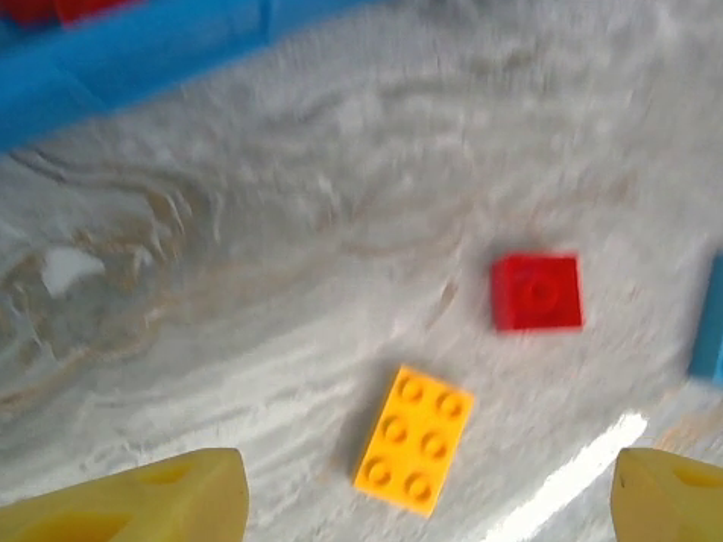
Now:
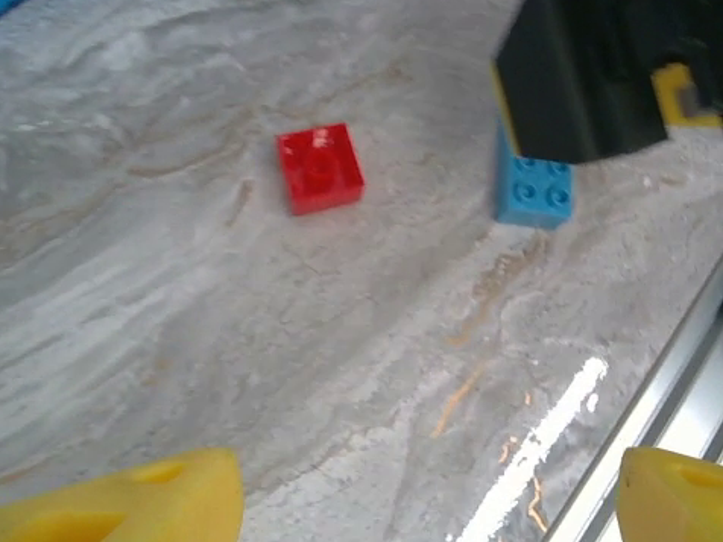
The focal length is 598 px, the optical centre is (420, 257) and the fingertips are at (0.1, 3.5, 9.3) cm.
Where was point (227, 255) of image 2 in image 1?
[420, 359]
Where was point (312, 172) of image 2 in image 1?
[529, 297]
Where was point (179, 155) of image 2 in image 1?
[392, 238]
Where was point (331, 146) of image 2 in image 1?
[557, 276]
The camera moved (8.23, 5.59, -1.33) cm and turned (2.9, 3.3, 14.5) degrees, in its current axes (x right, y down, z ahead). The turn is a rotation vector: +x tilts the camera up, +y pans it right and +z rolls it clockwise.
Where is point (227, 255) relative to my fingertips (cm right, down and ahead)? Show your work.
In image 1: (420, 359)
Lens distortion: small
With the camera's turn undone = (420, 359) rotated by (-2.9, -3.3, -14.5) degrees = (415, 391)
Disparity in x = 415 − 227 = 188 px
Pixels from centre = 415 − 420 = -5 px
Depth = (focal length × move right − pixels from centre × move ahead) ÷ disparity = (598 × 8.23 − (-5) × (-1.33)) ÷ 188 = (4921.54 − 6.65) ÷ 188 = 4914.89 ÷ 188 = 26.1 cm
Right of the camera = (x − centre x) × depth ÷ focal length = (227 − 420) × 26.1 ÷ 598 = -8.4 cm
Down from the camera = (y − centre y) × depth ÷ focal length = (255 − 257) × 26.1 ÷ 598 = -0.1 cm
Offset = (right, down, depth) − fingertips = (-8.4, -0.1, 26.1) − (0.1, 3.5, 9.3) = (-8.5, -3.6, 16.8) cm
Between the fingers? no
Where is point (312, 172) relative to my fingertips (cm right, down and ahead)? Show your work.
In image 1: (529, 297)
Lens distortion: small
With the camera's turn undone = (529, 297) rotated by (-2.9, -3.3, -14.5) degrees = (505, 303)
Disparity in x = 505 − 312 = 193 px
Pixels from centre = 505 − 420 = 85 px
Depth = (focal length × move right − pixels from centre × move ahead) ÷ disparity = (598 × 8.23 − 85 × (-1.33)) ÷ 193 = (4921.54 − (-113.05)) ÷ 193 = 5034.59 ÷ 193 = 26.1 cm
Right of the camera = (x − centre x) × depth ÷ focal length = (312 − 420) × 26.1 ÷ 598 = -4.7 cm
Down from the camera = (y − centre y) × depth ÷ focal length = (172 − 257) × 26.1 ÷ 598 = -3.7 cm
Offset = (right, down, depth) − fingertips = (-4.7, -3.7, 26.1) − (0.1, 3.5, 9.3) = (-4.8, -7.2, 16.8) cm
Between the fingers? no
